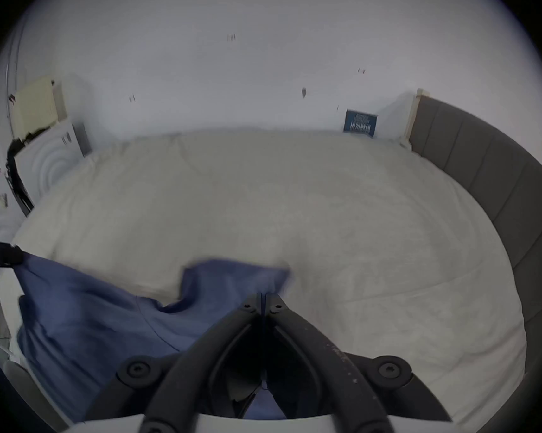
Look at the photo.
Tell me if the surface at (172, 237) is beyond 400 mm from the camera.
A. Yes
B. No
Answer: B
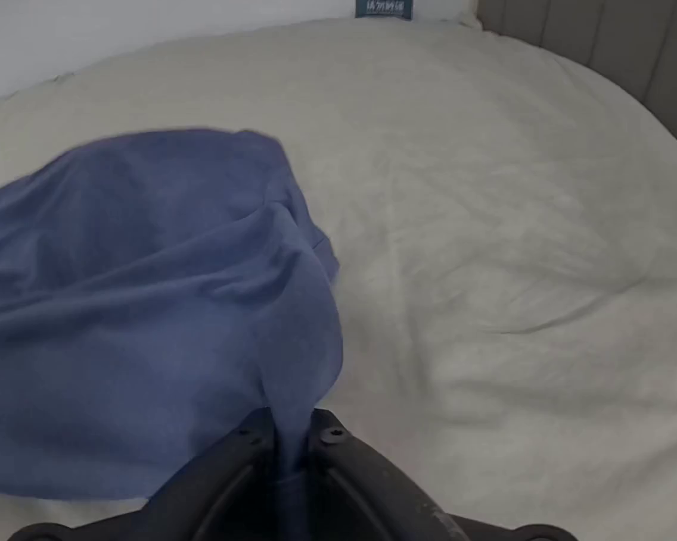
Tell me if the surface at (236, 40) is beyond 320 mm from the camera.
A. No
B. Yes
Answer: B
